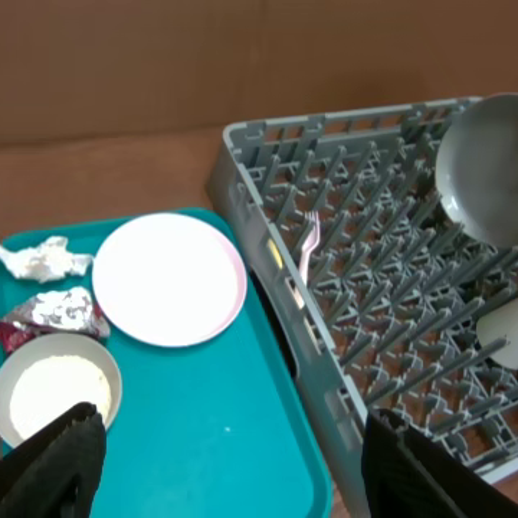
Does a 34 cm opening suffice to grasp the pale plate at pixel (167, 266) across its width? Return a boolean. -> True
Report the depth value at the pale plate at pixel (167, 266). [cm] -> 59.4
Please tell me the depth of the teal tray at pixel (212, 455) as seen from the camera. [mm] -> 484
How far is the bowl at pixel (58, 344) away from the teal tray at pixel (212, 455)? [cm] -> 19.6
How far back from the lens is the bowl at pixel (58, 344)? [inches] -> 18.9
